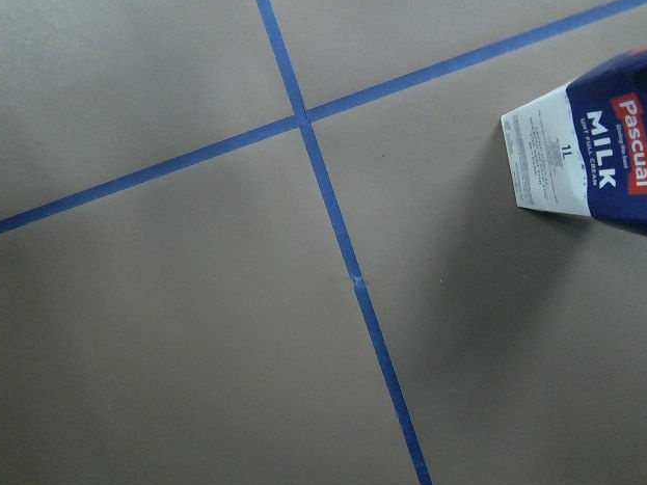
Is the gap between the camera and the spot at (19, 132) smaller than 6 inches? (yes/no) Answer: No
Is it the spot at (76, 452) or the spot at (619, 146) that's closer to the camera? Answer: spot at (619, 146)
30 inches — is the spot at (278, 322) closer than that to the camera? (yes/no) Answer: Yes
